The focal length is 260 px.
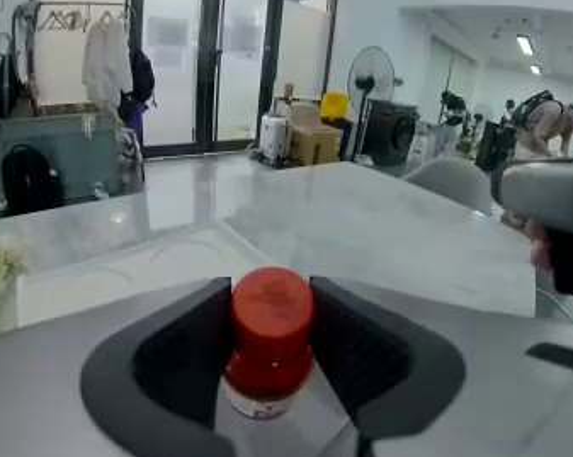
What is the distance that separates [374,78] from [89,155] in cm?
287.0

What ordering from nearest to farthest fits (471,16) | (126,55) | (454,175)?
(454,175)
(126,55)
(471,16)

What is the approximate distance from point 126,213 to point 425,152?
4354 millimetres

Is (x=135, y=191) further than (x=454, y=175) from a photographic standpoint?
Yes

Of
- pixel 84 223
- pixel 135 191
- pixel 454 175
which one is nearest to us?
pixel 84 223

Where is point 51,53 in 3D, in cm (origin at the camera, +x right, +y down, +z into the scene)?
(-199.1, -132.6, 133.0)

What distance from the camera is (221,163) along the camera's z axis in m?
2.753

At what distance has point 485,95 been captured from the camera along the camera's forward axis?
5.044 meters

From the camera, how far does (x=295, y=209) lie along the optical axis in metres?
0.573

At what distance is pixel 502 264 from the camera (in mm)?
453

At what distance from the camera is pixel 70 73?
5.018 feet

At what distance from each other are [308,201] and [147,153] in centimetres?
252.1

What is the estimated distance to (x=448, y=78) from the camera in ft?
14.958

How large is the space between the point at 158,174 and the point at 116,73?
1029 millimetres

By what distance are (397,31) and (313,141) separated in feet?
8.366

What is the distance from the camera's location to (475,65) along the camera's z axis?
4889 mm

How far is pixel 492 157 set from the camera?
425.4cm

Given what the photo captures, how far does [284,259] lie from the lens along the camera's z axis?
43.3 cm

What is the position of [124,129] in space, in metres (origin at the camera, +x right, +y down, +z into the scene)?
(-1.393, -0.781, 1.858)

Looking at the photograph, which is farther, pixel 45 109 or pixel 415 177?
pixel 45 109

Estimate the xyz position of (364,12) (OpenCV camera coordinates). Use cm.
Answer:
(112.0, -279.2, 258.8)

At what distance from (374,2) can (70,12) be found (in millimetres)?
3644

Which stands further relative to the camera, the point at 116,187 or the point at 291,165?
the point at 291,165
